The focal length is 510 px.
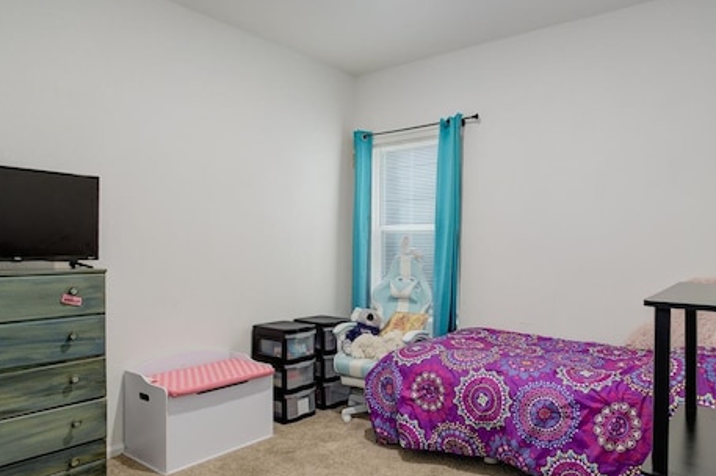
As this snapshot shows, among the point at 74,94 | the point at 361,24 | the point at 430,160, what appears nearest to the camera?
the point at 74,94

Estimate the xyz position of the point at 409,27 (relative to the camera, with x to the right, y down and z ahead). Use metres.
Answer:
(0.37, -1.49, 3.70)

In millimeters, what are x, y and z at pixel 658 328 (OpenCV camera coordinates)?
(771, 232, 1284)

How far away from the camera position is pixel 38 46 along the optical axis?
108 inches

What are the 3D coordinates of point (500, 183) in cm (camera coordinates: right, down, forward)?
(109, -41, 390)

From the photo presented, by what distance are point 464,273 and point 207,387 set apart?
216 cm

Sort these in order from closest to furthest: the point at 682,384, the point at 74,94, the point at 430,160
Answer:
the point at 682,384, the point at 74,94, the point at 430,160

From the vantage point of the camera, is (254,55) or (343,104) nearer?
(254,55)

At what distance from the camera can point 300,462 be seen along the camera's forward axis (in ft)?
9.19

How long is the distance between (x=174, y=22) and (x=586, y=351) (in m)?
3.30

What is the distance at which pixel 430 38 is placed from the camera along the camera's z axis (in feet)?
12.8

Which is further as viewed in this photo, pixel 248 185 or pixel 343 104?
pixel 343 104

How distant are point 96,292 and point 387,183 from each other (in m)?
2.73

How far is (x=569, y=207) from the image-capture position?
358cm

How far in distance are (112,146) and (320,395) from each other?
2220 mm

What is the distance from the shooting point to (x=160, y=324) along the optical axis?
3.21 metres

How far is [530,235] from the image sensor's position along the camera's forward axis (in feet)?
12.3

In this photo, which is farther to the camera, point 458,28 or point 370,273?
point 370,273

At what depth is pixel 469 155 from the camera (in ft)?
13.3

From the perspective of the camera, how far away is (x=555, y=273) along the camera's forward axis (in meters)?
3.62

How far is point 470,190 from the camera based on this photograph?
404 centimetres

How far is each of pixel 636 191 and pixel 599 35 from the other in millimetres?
1095

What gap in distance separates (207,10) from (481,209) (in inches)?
94.5
